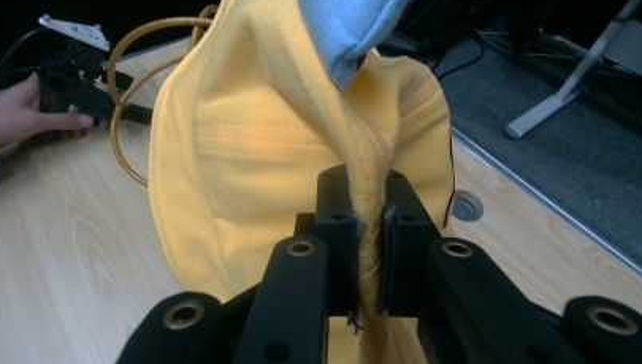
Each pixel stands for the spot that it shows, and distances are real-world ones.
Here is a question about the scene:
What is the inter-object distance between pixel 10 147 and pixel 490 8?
2022 millimetres

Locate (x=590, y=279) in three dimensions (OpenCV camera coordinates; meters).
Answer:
(0.312, 0.113, 0.392)

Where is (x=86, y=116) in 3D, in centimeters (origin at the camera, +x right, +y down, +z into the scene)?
(-30.7, -8.6, 44.8)

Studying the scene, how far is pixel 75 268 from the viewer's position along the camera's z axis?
371 millimetres

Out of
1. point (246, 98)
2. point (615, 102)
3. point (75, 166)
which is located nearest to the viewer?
point (246, 98)

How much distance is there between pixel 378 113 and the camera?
0.388 feet

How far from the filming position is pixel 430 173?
0.157 m

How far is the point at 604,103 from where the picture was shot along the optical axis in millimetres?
1519

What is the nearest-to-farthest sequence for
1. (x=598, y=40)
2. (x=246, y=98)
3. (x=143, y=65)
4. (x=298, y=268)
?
1. (x=298, y=268)
2. (x=246, y=98)
3. (x=143, y=65)
4. (x=598, y=40)

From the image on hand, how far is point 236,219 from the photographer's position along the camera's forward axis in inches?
6.03

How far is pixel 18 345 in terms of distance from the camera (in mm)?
325

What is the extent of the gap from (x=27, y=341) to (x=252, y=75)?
0.369 meters

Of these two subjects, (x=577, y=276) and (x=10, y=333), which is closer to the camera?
(x=10, y=333)

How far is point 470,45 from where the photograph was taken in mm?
1742

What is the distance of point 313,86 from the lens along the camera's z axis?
0.305 feet

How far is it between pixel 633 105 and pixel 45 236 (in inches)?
81.24

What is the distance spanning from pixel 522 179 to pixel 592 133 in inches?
17.99

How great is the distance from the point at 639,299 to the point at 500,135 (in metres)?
1.105

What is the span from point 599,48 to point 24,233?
1.745 metres

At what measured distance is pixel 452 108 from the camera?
4.771 feet

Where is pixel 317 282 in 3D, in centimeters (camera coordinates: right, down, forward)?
(-0.1, 1.8, 6.3)

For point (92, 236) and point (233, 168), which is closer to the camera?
point (233, 168)

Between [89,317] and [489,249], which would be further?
[489,249]
